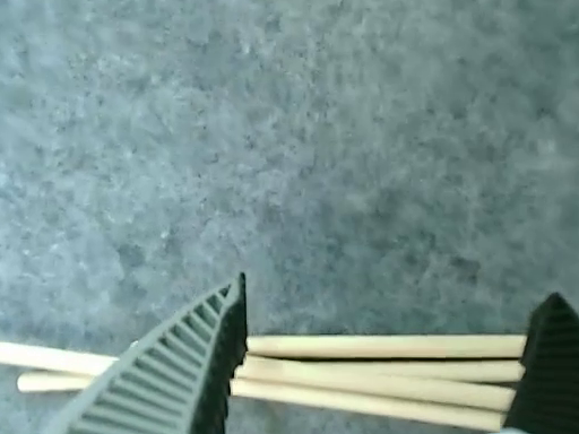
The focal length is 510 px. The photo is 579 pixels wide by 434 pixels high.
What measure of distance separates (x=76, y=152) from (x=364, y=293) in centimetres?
8.8

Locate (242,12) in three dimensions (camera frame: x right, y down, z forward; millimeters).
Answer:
(-12, -52, 132)

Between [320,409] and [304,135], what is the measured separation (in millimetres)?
77

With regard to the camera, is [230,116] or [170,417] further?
[230,116]

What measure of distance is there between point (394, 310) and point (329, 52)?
0.071 metres

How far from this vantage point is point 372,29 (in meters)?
0.130

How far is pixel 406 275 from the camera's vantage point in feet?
0.458

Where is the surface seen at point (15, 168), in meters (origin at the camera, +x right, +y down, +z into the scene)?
(-0.076, -0.013, 0.143)

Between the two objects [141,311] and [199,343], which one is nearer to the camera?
[199,343]

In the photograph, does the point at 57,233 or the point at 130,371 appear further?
the point at 57,233

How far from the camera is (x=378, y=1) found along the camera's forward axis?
0.422ft

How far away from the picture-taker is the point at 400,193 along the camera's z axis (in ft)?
0.447

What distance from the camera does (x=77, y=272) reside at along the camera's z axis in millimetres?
147

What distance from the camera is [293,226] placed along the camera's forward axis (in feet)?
0.458

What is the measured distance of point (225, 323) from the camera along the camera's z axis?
0.109m

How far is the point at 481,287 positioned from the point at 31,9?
14.2cm

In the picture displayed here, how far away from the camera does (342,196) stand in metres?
0.137

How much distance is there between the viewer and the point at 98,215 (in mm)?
143

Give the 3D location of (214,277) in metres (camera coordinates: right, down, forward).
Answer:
(-0.021, 0.017, 0.143)

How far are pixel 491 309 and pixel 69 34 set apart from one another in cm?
13.5
